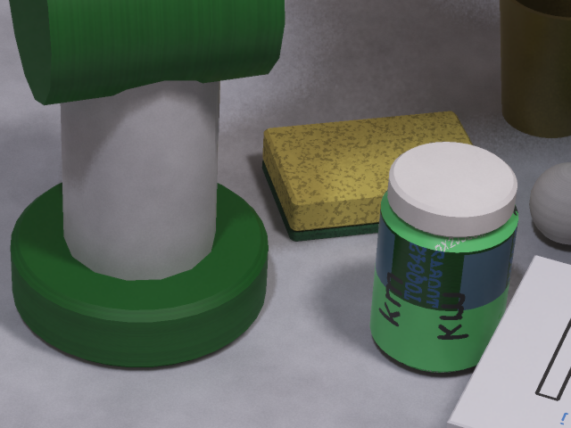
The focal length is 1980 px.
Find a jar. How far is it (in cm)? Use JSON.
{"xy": [443, 255], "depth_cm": 89.4}
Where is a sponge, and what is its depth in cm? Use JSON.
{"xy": [343, 168], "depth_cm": 103.1}
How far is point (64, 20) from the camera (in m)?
0.825
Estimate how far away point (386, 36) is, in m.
1.192
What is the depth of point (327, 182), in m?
1.020
